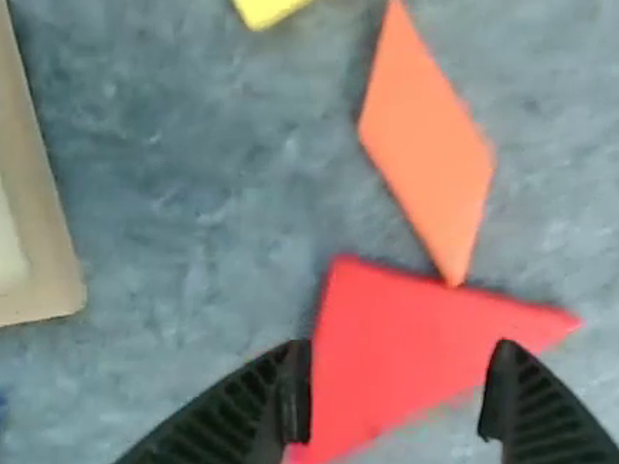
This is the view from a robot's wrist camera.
What's the length of the vector from point [279, 314] to the orange parallelogram at [429, 159] in centimetres?

~6.0 cm

Tell me how far into the scene the red triangle at [408, 351] sits, measured from the camera. Answer in centimetres.

~17.1 cm

Estimate the true distance between the red triangle at [408, 351] and point [259, 304]. Answer in centimetres.

~4.3 cm

What depth would a depth sensor at the camera report for the orange parallelogram at [429, 159] in centimetres?

~16.2 cm

Check: point [318, 431] nearer than 24 cm to camera?

yep

What's the camera depth reading for point [242, 17] in centimetres?

~17.0 cm

